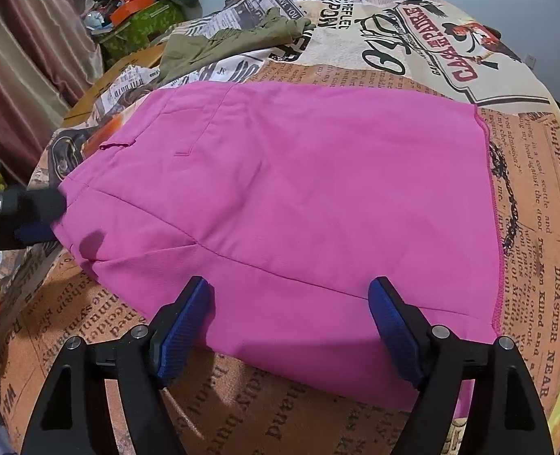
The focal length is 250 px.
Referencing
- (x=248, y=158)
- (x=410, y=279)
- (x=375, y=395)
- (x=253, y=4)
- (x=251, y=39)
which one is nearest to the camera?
(x=375, y=395)

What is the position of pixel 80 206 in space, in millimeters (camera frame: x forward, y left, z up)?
(131, 136, 13)

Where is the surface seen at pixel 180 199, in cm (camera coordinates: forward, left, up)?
(13.6, 5.7, 1.6)

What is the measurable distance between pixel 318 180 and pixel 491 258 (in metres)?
0.12

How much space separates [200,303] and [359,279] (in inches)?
2.89

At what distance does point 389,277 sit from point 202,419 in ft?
0.35

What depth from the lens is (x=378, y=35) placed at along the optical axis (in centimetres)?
29.9

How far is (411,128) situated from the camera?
17.0cm

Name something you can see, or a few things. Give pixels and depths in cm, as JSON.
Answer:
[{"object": "pink pants", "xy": [294, 201], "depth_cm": 14.0}]

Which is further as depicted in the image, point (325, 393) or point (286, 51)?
point (286, 51)

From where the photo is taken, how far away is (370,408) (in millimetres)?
85

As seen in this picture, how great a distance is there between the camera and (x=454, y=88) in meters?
0.22

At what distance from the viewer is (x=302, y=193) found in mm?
144

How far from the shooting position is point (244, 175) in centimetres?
14.9

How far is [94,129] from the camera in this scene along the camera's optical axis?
1.102ft

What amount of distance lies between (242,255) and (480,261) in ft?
0.44

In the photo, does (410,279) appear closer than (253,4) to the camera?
Yes

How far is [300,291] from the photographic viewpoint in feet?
0.37
